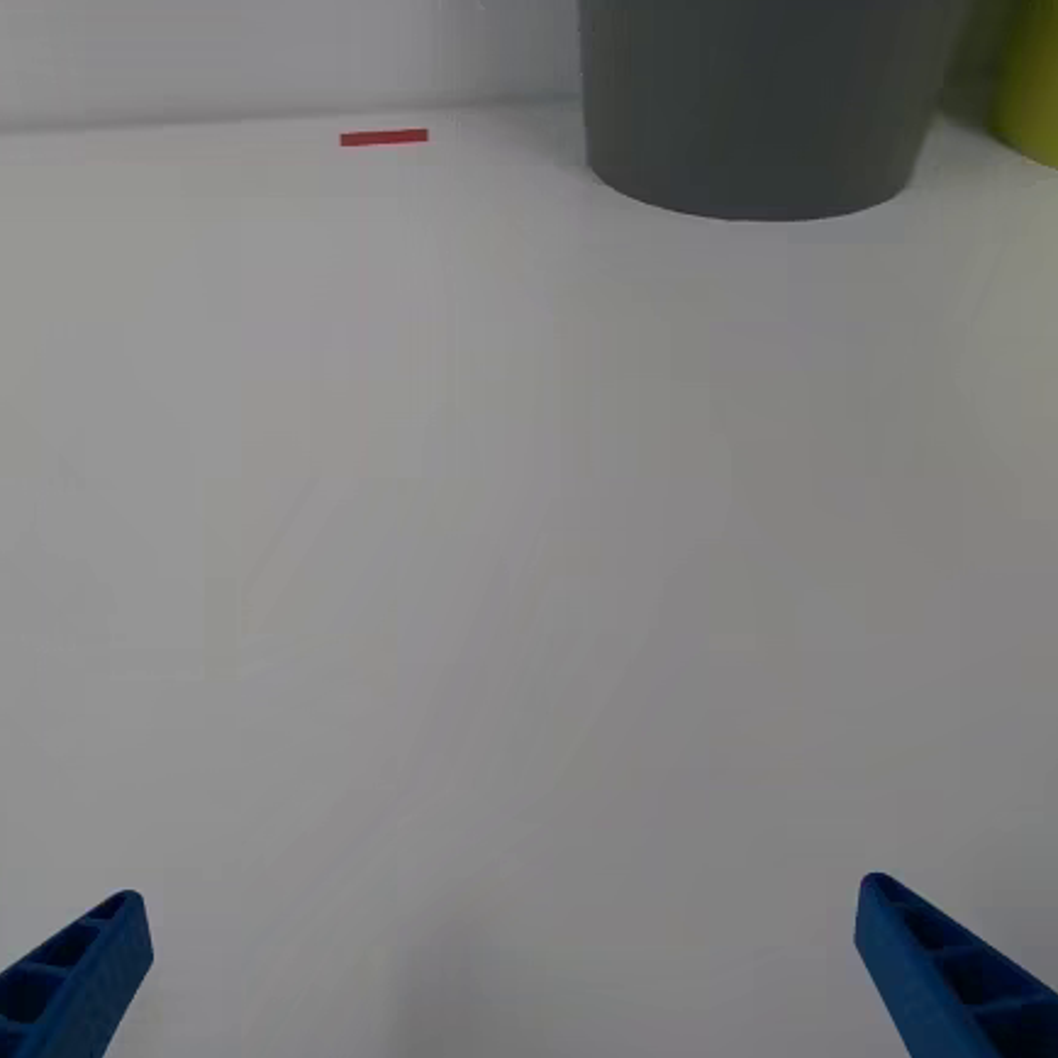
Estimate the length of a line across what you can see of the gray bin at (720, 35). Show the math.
Actual span ≈ 15.2 cm
Opposite edges: (583, 36), (956, 36)
Span in pixels = 956 - 583 = 373 px
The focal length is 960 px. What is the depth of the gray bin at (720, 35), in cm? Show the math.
Depth = focal length * actual span / span in pixels = 960 * 15.2 / 373 = 39.1 cm
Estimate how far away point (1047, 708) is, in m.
0.222
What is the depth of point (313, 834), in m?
0.201
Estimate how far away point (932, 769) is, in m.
0.210
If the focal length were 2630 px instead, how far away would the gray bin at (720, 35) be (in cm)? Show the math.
Depth = focal length * actual span / span in pixels = 2630 * 15.2 / 373 = 107.2 cm
